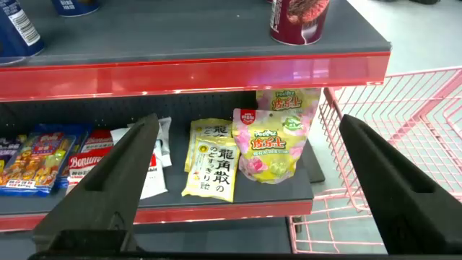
Query: Wider than 4in? I mean the packets. Return a boolean.
Result: true
